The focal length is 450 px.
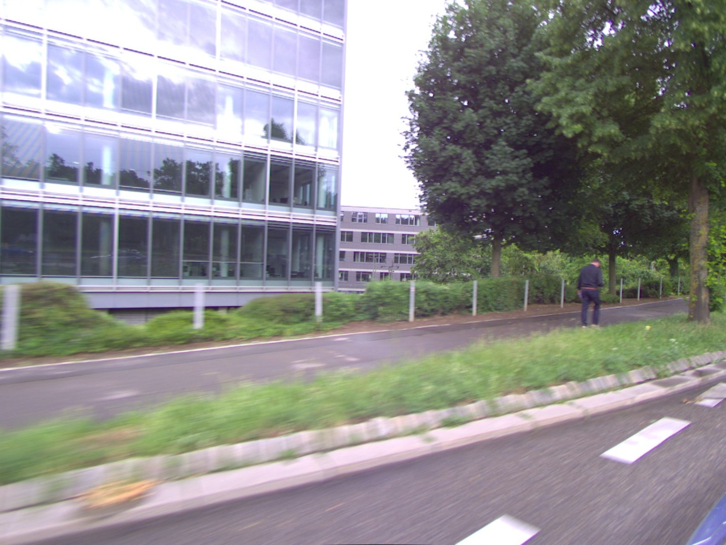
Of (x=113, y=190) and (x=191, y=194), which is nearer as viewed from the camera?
(x=113, y=190)

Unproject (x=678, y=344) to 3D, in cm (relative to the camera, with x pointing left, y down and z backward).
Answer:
(-510, 112, -709)

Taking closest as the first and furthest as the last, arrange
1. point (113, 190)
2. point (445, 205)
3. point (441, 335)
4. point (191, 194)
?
1. point (441, 335)
2. point (445, 205)
3. point (113, 190)
4. point (191, 194)

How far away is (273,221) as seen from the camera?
2531 cm

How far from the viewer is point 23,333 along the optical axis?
6.52m

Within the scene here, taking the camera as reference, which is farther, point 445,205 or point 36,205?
point 36,205

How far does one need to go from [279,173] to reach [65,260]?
1290 cm

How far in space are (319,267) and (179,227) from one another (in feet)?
26.7

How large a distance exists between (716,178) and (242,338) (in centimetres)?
1158

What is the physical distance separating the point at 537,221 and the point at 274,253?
22.0 meters

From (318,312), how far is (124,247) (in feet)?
53.7

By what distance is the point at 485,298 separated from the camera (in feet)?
43.4

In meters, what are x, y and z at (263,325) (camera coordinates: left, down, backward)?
(1.88, 0.97, -8.65)

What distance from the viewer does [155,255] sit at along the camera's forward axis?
73.9 ft

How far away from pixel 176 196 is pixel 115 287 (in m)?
5.07

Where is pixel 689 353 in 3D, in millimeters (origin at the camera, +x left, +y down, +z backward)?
(-5051, 1202, -6792)

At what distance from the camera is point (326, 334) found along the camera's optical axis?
919 cm

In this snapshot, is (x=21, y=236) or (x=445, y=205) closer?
(x=445, y=205)

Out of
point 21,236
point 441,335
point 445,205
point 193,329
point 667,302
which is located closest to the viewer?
point 193,329

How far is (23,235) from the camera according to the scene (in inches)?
790

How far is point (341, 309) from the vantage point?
398 inches

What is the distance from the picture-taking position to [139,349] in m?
7.21

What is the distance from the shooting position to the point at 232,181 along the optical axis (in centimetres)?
2965
